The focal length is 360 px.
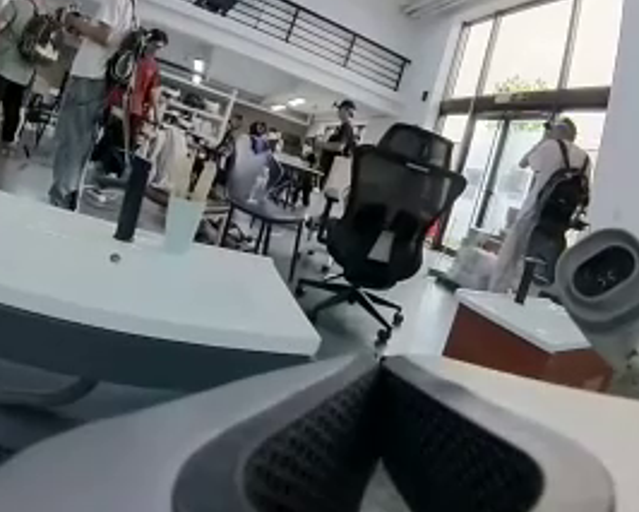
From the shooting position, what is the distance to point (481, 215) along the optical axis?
5.101 m

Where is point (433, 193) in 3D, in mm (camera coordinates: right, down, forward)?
(501, -268, 1519)

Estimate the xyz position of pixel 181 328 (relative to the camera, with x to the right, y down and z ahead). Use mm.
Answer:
(-198, 106, 524)

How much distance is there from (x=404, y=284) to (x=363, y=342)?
151.8 centimetres

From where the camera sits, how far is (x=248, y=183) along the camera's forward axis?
2.198 metres

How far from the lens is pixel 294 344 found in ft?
1.910

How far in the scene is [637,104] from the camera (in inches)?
106.14

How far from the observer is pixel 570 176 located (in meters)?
2.095

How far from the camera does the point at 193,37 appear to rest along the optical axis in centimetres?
543.0

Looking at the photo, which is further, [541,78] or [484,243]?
[541,78]

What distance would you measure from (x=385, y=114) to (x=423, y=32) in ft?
6.782

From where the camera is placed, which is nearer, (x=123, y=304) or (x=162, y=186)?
(x=123, y=304)

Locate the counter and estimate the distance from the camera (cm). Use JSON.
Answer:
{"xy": [70, 277], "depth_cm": 52.7}

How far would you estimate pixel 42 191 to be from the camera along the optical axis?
2413mm

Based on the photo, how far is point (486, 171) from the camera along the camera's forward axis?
5.085m

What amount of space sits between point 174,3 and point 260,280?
6368 millimetres

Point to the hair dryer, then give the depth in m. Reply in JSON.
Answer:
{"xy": [608, 277], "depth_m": 0.192}

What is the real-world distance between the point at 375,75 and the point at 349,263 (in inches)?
253.18

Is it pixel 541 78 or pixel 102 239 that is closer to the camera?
pixel 102 239
